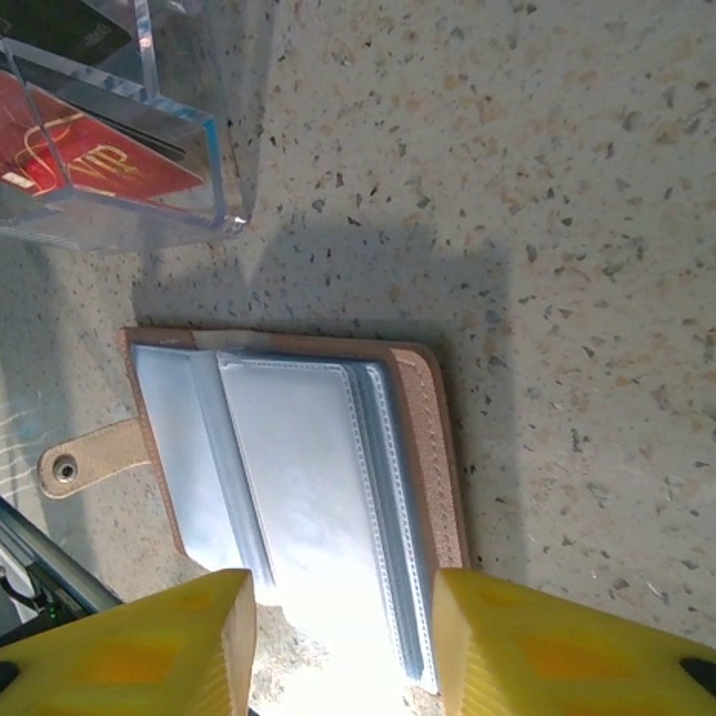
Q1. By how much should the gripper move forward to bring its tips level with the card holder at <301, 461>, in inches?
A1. 2.8 inches

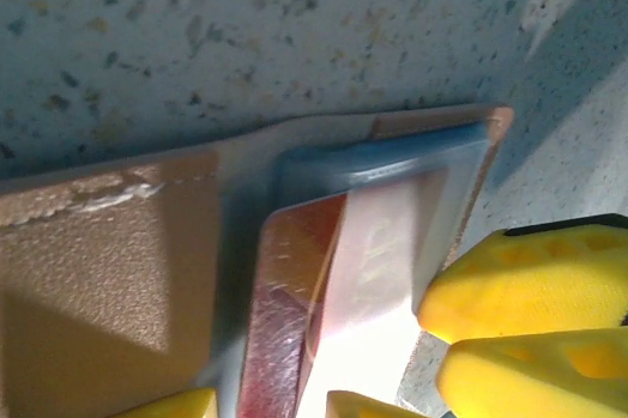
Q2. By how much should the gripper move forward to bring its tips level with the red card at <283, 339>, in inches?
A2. 0.3 inches

